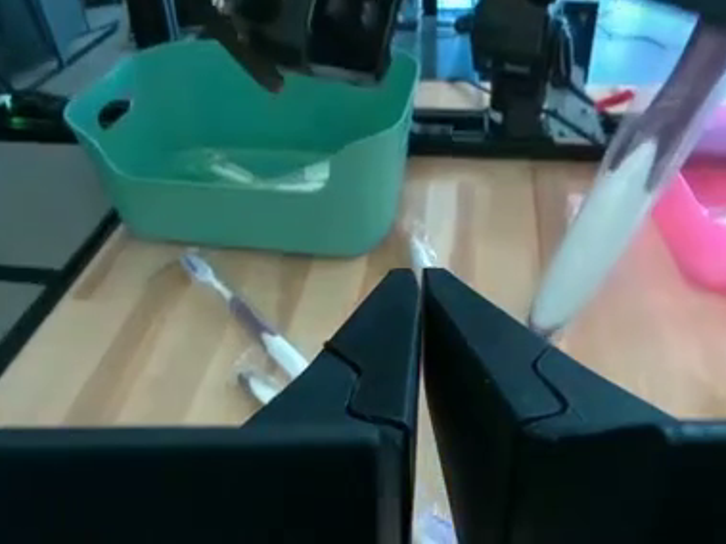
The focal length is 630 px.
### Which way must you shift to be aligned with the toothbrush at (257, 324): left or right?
Left

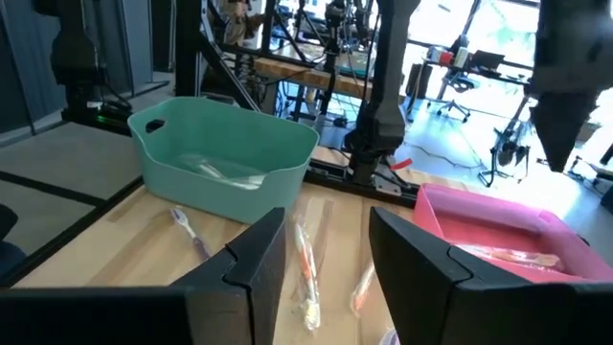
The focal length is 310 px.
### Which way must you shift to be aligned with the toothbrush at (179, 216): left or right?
Left

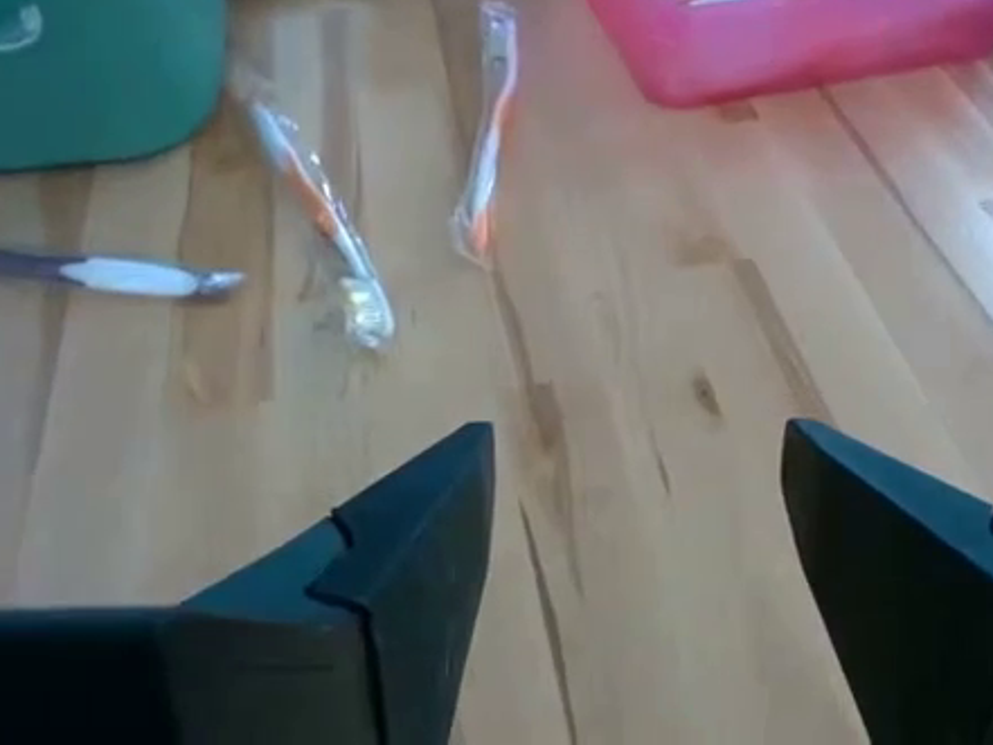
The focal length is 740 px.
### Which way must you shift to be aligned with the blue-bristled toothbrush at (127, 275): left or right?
Left

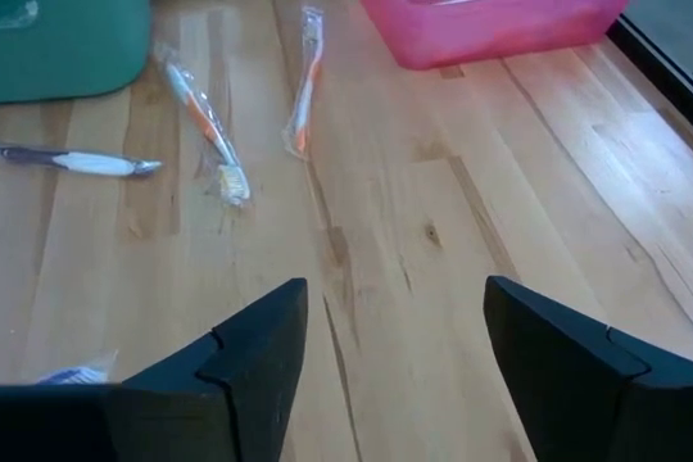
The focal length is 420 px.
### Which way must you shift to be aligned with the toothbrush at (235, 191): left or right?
Left

